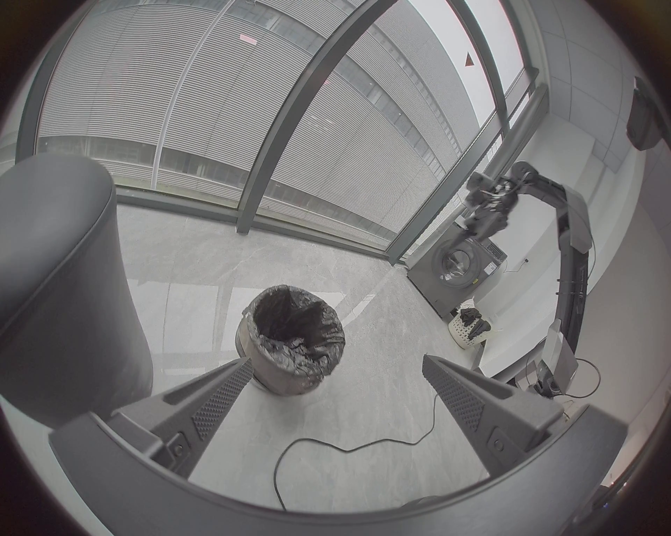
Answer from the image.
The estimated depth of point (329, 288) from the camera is 95 cm.
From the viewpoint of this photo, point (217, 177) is 75 cm away.
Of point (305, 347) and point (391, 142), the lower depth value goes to point (305, 347).
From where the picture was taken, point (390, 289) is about 135 cm away.
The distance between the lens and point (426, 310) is 143 cm.
